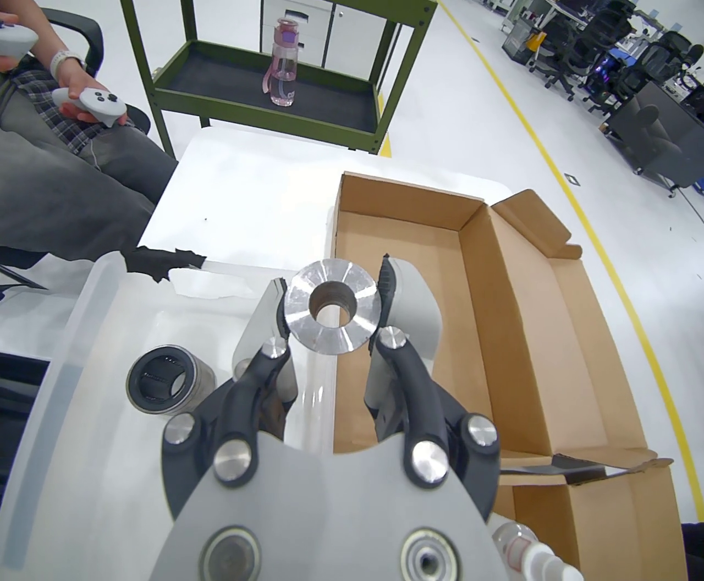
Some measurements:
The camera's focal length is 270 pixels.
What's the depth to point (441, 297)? It's about 35.9 centimetres away.
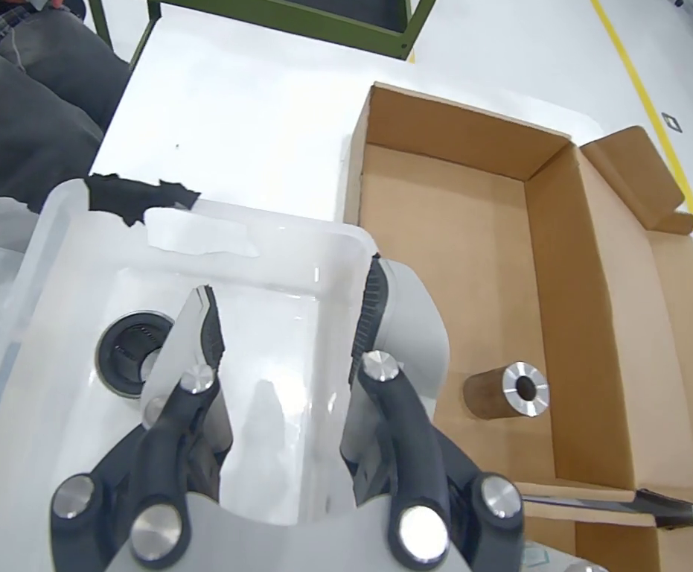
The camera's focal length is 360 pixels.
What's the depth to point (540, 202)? It's about 39.7 centimetres away.
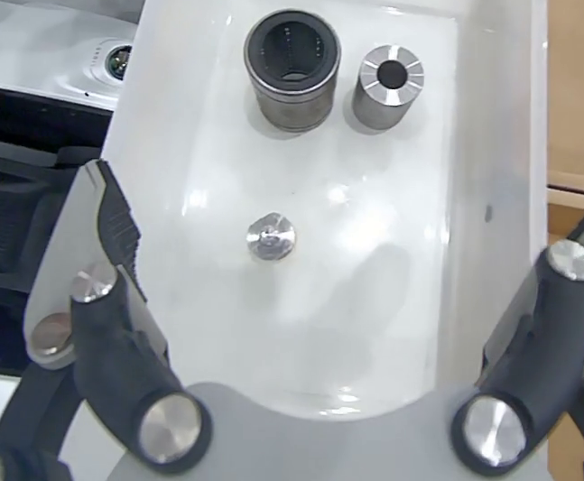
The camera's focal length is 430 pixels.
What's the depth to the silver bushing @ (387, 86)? It's about 24.4 centimetres away.
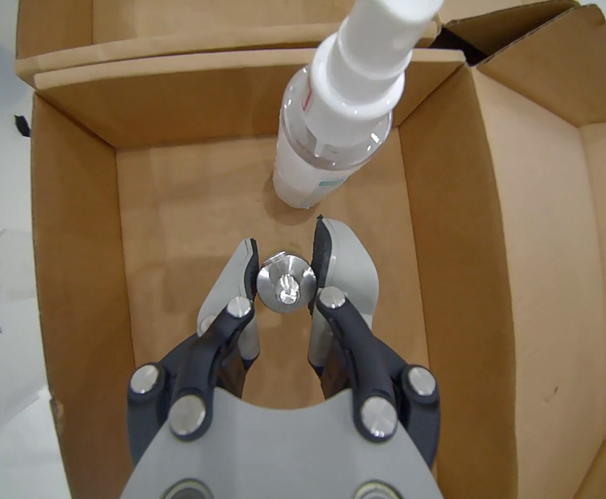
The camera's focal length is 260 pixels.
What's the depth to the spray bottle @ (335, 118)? It's about 7.1 centimetres away.
